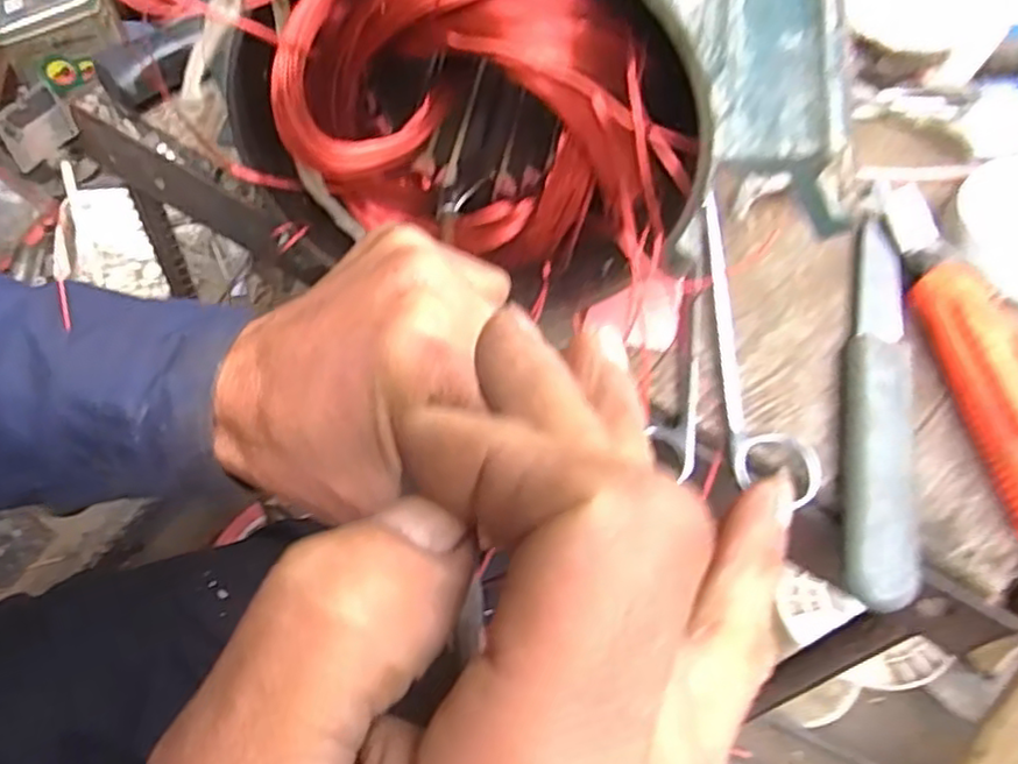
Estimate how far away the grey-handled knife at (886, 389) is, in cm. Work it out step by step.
Edge pixels: (866, 213), (884, 614)
Real size across the view: about 16.4 cm
Size in pixels = sqrt((884 - 866)^2 + (614 - 213)^2) = 401 px
Focal length: about 730 px
Depth = focal length * real size / size in pixels = 730 * 16.4 / 401 = 29.9 cm
